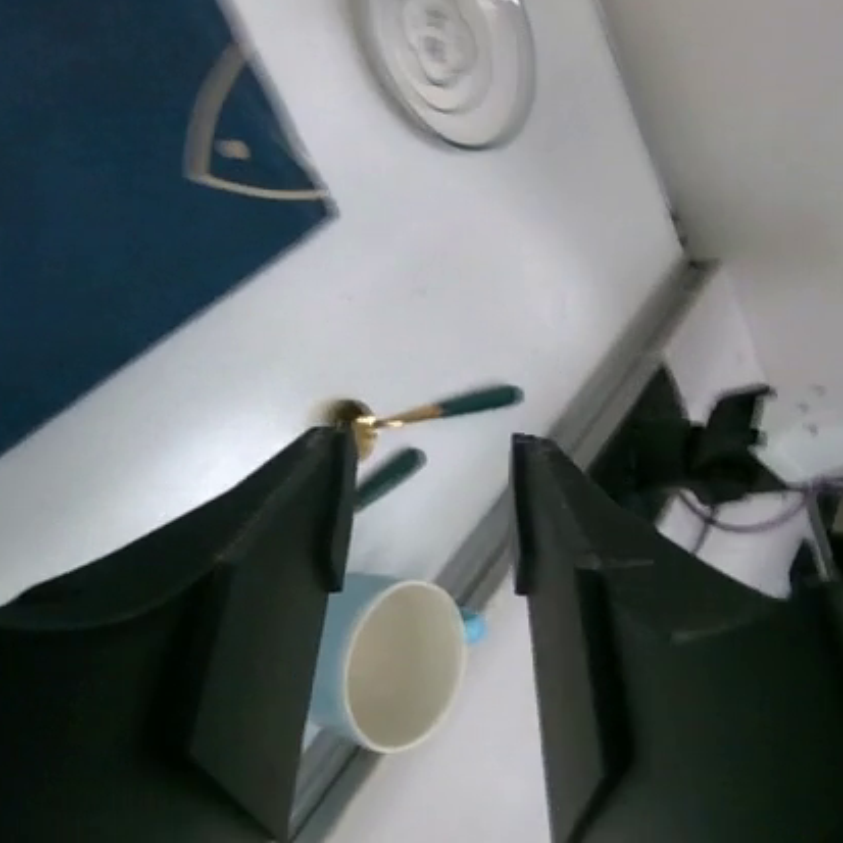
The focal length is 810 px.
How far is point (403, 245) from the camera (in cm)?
55.2
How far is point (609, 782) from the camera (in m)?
0.07
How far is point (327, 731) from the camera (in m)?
0.48
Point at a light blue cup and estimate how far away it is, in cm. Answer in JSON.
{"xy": [392, 654], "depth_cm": 43.4}
